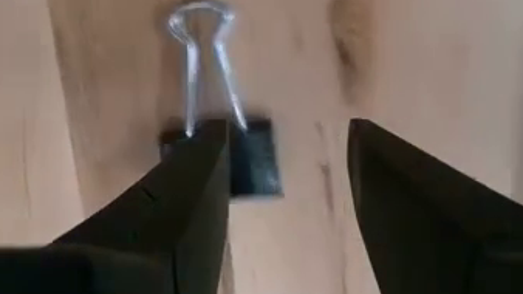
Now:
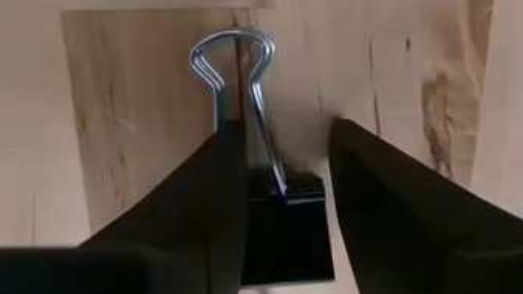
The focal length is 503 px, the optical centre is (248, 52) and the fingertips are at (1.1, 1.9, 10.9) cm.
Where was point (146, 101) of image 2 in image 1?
[110, 26]
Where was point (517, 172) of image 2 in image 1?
[408, 68]
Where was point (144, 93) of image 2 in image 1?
[109, 20]
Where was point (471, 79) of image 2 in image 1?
out of view
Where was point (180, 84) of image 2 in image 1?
[137, 11]
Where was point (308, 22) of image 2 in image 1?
out of view
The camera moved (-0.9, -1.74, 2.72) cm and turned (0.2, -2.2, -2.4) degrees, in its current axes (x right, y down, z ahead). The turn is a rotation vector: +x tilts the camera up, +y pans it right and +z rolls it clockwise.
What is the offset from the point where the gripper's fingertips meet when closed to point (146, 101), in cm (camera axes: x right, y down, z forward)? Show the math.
Same point in image 1: (110, 26)
Lens distortion: small
Without the rotation = (110, 26) rotated by (-0.2, 2.2, 2.4) degrees = (132, 23)
Parallax in y = 23 - 101 = -78 px
Pixels from centre = 23 - 52 = -29 px
Depth = (focal length * move down - pixels from centre * move ahead) / parallax = (503 * (-1.74) - (-29) * 2.72) / (-78) = (-875.22 - (-78.88)) / (-78) = -796.34 / (-78) = 10.2 cm
Right of the camera = (x - centre x) * depth / focal length = (146 - 248) * 10.2 / 503 = -2.1 cm
Down from the camera = (y - centre y) * depth / focal length = (101 - 52) * 10.2 / 503 = 1.0 cm
From the fingertips = (right, down, depth) - fingertips = (-2.1, 1.0, 10.2) - (1.1, 1.9, 10.9) = (-3.2, -0.9, -0.7) cm
Between the fingers? maybe
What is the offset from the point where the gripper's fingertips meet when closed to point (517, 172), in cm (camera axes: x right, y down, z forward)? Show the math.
Same point in image 1: (408, 68)
Lens distortion: small
Without the rotation = (408, 68) rotated by (-0.2, 2.2, 2.4) degrees = (429, 77)
Parallax in y = 77 - 172 = -95 px
Pixels from centre = 77 - 52 = 25 px
Depth = (focal length * move down - pixels from centre * move ahead) / parallax = (503 * (-1.74) - 25 * 2.72) / (-95) = (-875.22 - 68) / (-95) = -943.22 / (-95) = 9.9 cm
Right of the camera = (x - centre x) * depth / focal length = (517 - 248) * 9.9 / 503 = 5.3 cm
Down from the camera = (y - centre y) * depth / focal length = (172 - 52) * 9.9 / 503 = 2.4 cm
From the fingertips = (right, down, depth) - fingertips = (5.3, 2.4, 9.9) - (1.1, 1.9, 10.9) = (4.2, 0.5, -1.0) cm
Between the fingers? maybe
